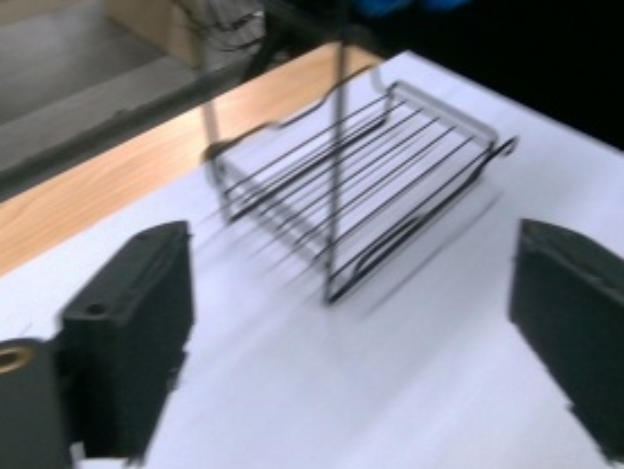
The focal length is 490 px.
[INFO] depth at point 59,93: 1.55 meters
[INFO] point 230,443 camera distance: 0.27 meters
[INFO] farther object (point 190,393 | point 566,181): point 566,181
[INFO] point 370,235 camera range: 0.38 meters
[INFO] line length point 293,122 to point 122,25: 1.71 meters
